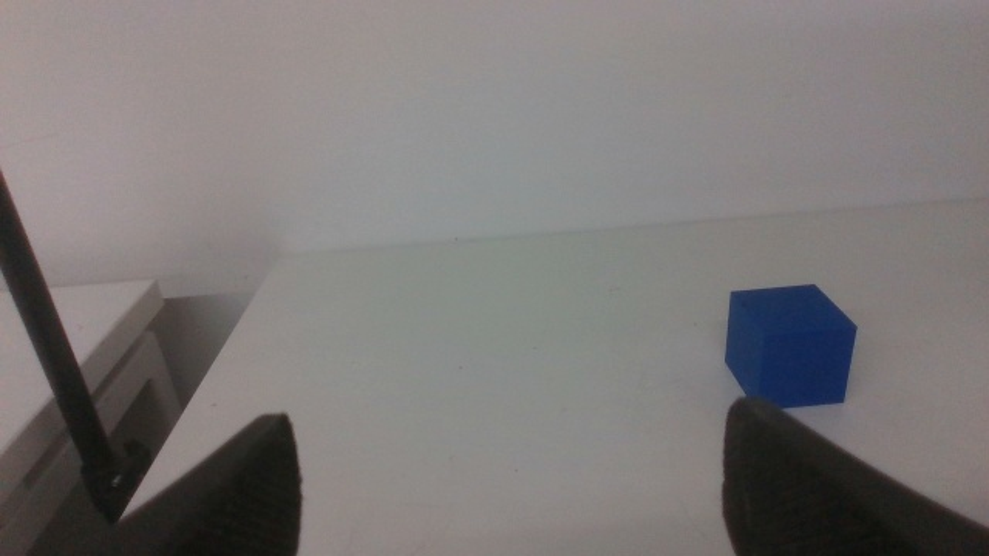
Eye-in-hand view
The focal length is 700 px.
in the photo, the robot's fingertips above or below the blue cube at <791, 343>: Below.
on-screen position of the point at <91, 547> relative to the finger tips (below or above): Below.
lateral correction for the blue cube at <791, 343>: 155 mm to the right.
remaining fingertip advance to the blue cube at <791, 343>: 237 mm.
